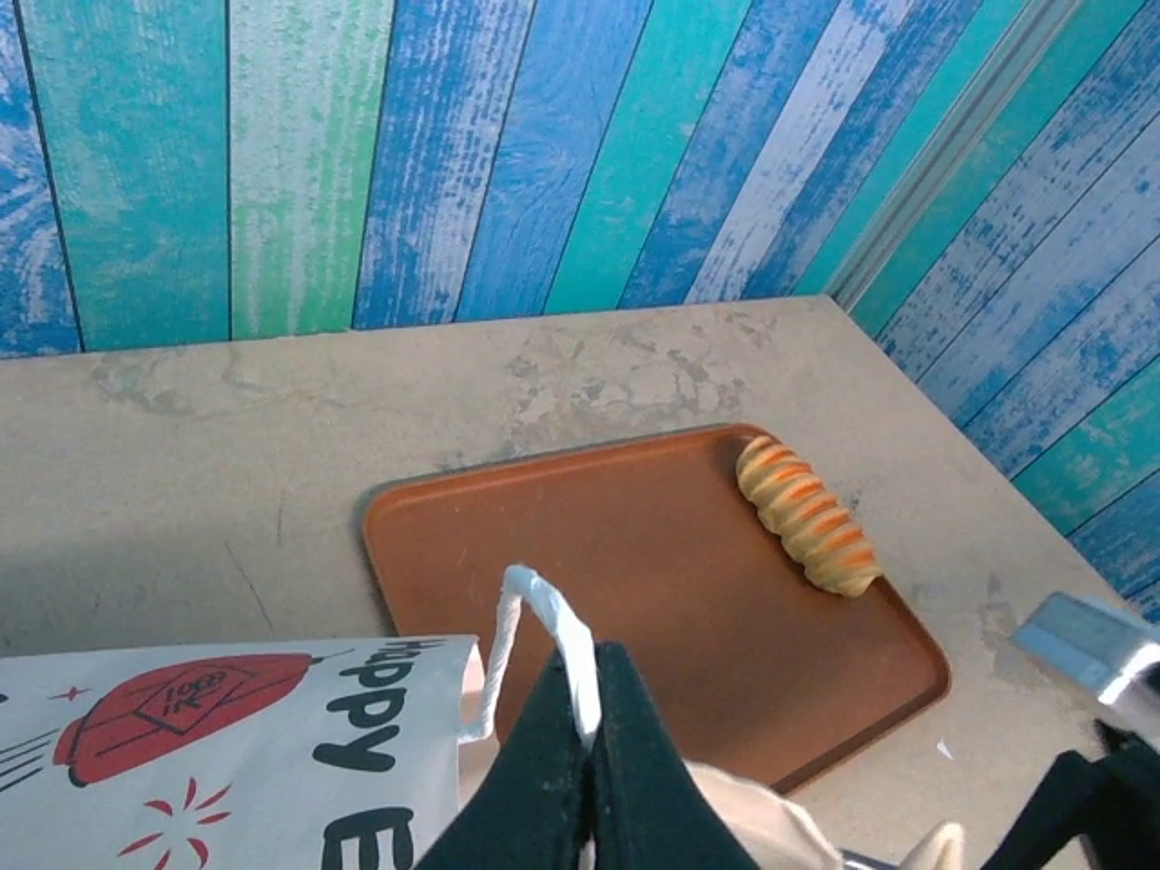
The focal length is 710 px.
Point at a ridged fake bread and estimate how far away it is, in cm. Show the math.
Pixel: (820, 533)
Edges: (747, 447), (865, 589)
Apparent size = sqrt((865 - 747)^2 + (589 - 447)^2) = 185 px
Physical size ≈ 14.1 cm
Depth = focal length * physical size / apparent size = 710 * 14.1 / 185 = 54.1 cm
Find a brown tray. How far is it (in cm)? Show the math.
Pixel: (774, 675)
Edges: (450, 474), (945, 689)
Apparent size = sqrt((945 - 450)^2 + (689 - 474)^2) = 540 px
Physical size ≈ 39.4 cm
Depth = focal length * physical size / apparent size = 710 * 39.4 / 540 = 51.8 cm
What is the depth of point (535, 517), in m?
0.500
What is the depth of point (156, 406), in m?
0.458
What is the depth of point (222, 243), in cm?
48.5
